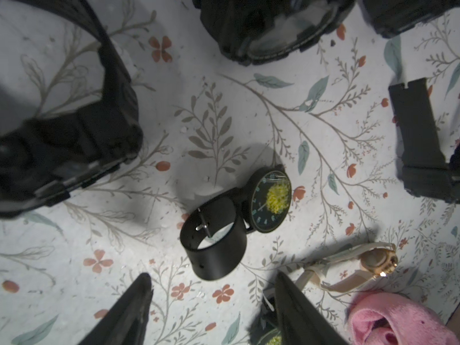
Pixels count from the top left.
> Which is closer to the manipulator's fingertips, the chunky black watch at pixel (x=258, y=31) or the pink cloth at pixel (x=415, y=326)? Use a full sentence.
Among the chunky black watch at pixel (x=258, y=31) and the pink cloth, the end effector's fingertips are closer to the chunky black watch.
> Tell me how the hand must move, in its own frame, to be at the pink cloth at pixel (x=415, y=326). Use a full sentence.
The fingertips will meet the pink cloth at pixel (x=415, y=326) after a gripper-frame move of 0.207 m right, 0.130 m down and 0.045 m forward.
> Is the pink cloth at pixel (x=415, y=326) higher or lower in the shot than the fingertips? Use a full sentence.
In the shot, the pink cloth at pixel (x=415, y=326) appears lower than the fingertips.
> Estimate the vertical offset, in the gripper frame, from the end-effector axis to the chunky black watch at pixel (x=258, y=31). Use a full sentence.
The up/down offset of the chunky black watch at pixel (x=258, y=31) from the tool axis, in the gripper's own frame, is 0.099 m up.
